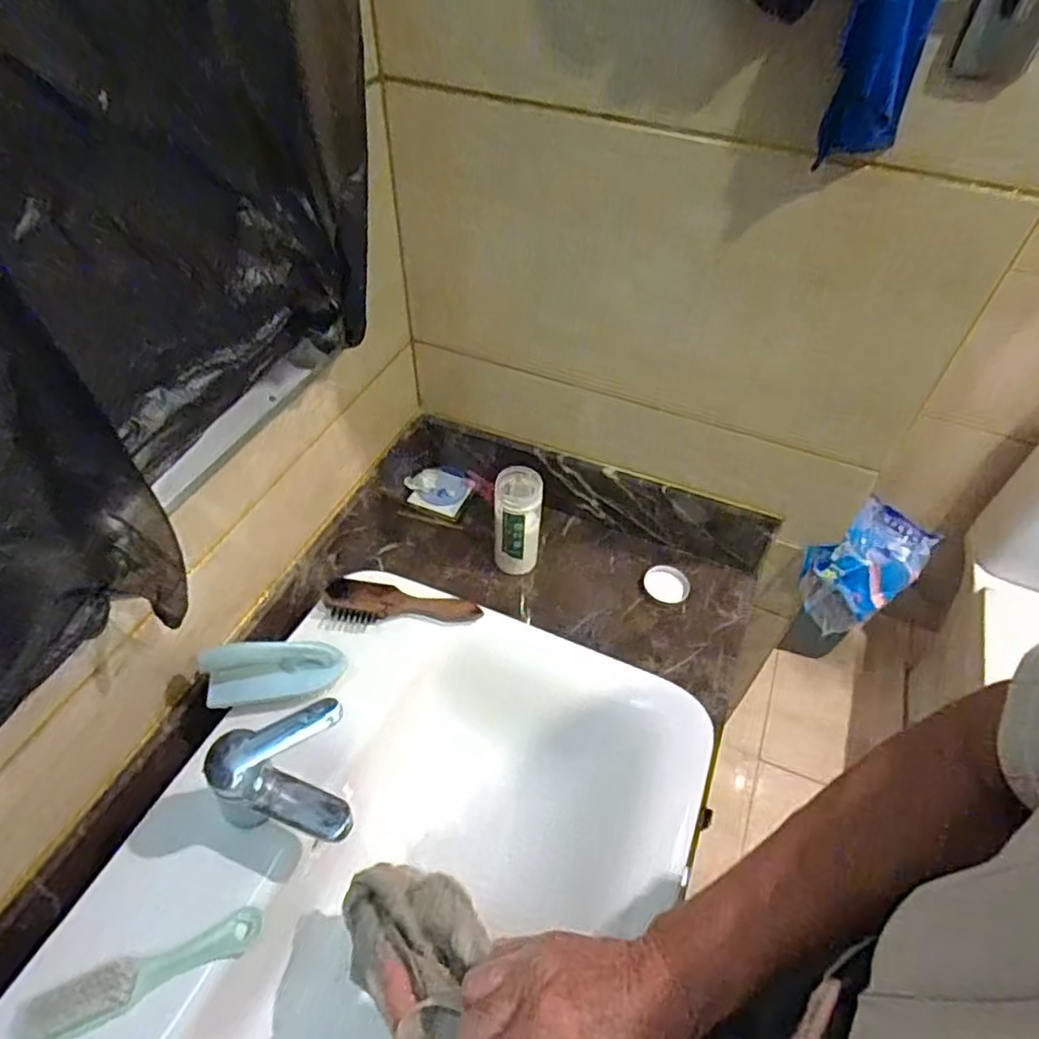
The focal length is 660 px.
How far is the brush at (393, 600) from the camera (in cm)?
71.8
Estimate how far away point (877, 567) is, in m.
0.87
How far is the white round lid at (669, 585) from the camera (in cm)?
88.8
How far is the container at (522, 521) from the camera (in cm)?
86.4
